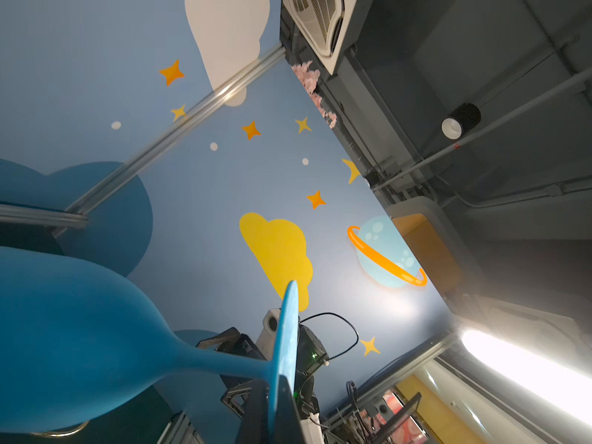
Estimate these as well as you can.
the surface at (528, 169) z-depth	99.4 in
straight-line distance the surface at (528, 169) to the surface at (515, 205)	19.7 in
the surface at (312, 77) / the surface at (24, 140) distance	33.5 in
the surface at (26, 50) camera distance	15.0 in
